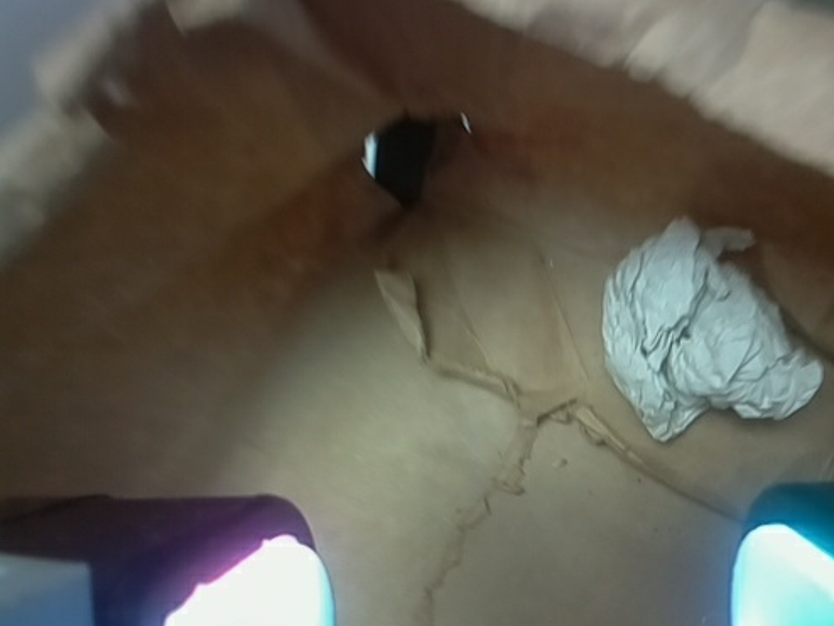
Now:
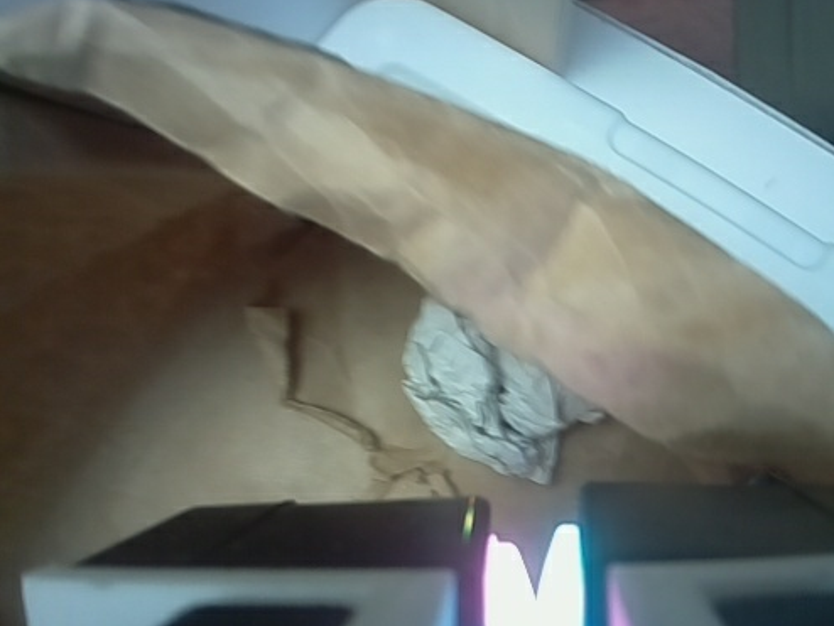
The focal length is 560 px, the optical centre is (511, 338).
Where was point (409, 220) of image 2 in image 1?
[647, 25]
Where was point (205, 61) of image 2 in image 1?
out of view
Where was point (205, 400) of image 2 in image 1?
[337, 386]
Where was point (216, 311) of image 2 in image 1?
[334, 298]
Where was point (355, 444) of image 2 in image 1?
[495, 398]
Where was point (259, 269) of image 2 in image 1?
[366, 252]
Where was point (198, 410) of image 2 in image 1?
[332, 397]
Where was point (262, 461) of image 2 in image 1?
[406, 434]
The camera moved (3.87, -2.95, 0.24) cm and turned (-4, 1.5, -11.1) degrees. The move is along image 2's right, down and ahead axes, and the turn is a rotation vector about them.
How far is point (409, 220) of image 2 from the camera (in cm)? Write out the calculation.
Match in image 1: (647, 25)
Lens distortion: too large to triangulate
Depth: about 7.1 cm
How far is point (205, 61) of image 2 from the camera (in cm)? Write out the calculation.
Match in image 1: out of view, so can't triangulate
Depth: about 6.3 cm
